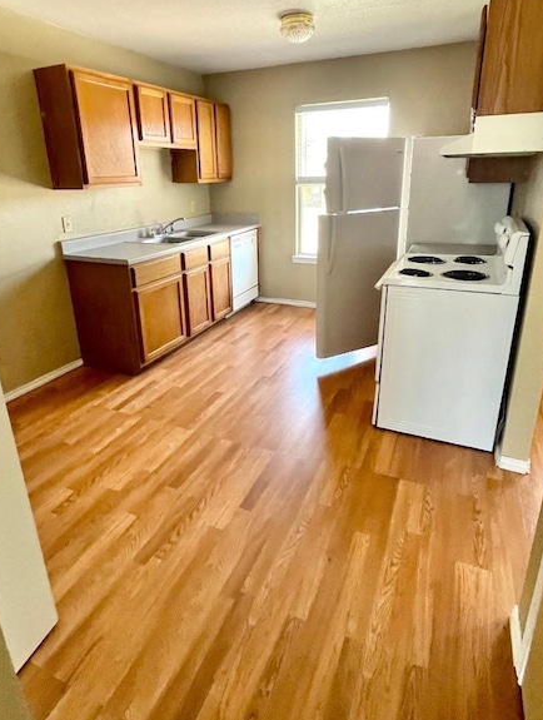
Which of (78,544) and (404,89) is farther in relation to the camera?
(404,89)

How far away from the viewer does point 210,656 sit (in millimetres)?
1410

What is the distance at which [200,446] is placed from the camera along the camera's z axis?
2.40m

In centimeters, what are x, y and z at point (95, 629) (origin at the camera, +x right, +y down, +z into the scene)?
(-59, 89, 149)

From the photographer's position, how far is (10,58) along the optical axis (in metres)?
2.39

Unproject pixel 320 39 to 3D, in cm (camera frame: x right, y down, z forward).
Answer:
(39, -255, 307)

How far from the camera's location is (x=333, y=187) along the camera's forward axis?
278 centimetres

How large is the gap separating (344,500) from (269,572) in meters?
0.51

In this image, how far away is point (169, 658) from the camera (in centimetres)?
141

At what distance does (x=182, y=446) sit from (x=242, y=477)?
0.44m

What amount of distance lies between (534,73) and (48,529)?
2.83 m

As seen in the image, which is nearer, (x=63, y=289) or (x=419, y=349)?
(x=419, y=349)

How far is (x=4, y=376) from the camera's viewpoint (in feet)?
9.14

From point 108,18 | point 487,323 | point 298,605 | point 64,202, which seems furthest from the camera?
point 64,202

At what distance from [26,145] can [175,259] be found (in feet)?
4.08

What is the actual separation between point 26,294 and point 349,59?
11.2ft

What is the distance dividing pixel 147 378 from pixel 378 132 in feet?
10.0

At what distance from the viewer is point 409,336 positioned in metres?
2.26

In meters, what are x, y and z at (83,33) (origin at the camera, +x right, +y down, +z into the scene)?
(-1.37, -2.38, 2.76)

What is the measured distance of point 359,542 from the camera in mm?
1804

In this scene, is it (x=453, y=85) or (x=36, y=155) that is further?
(x=453, y=85)

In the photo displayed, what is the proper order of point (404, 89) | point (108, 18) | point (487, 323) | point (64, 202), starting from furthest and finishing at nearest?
point (404, 89) → point (64, 202) → point (108, 18) → point (487, 323)

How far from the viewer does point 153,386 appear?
9.95 feet
